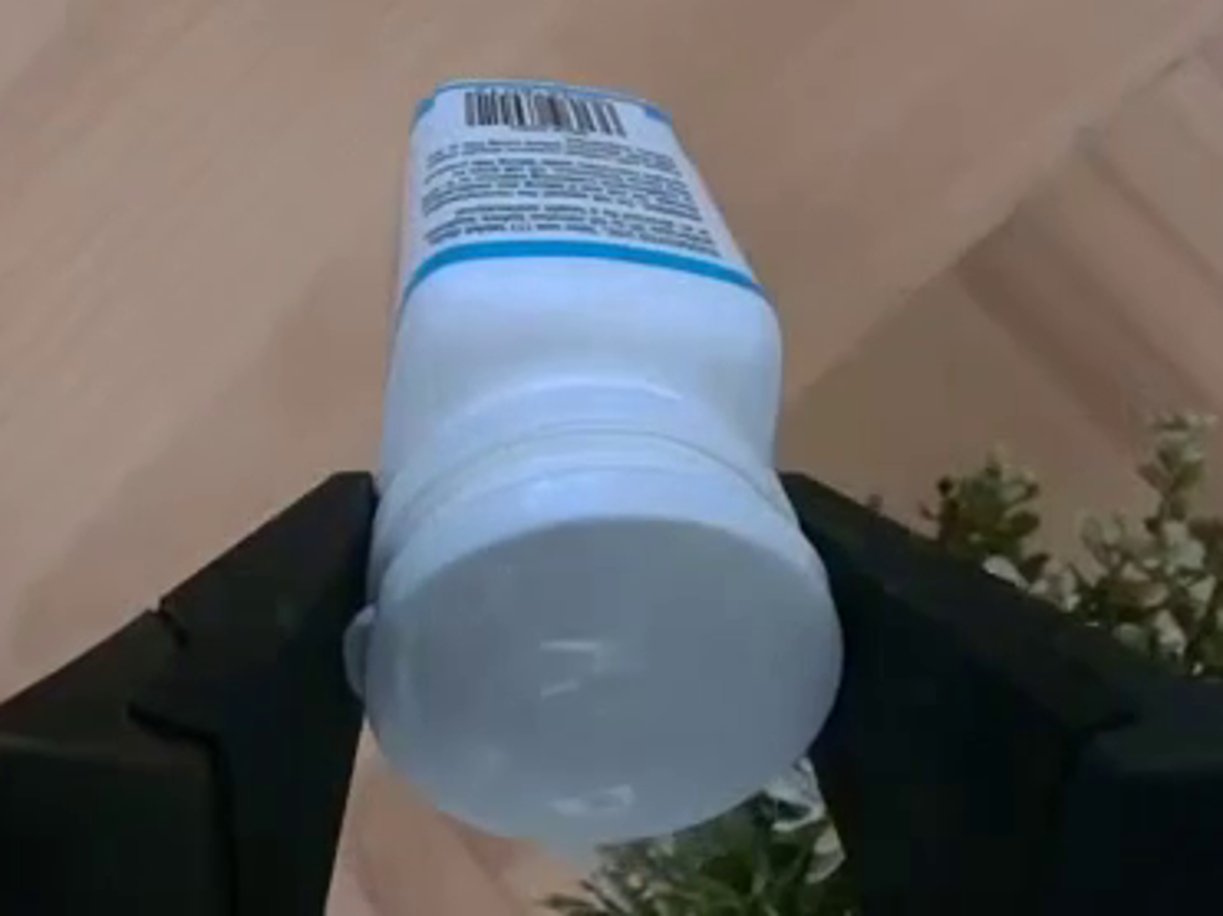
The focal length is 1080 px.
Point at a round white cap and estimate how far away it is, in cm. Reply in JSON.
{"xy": [601, 640], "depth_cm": 8.2}
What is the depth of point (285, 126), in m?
0.222
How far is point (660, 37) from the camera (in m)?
0.199
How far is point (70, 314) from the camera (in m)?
0.240
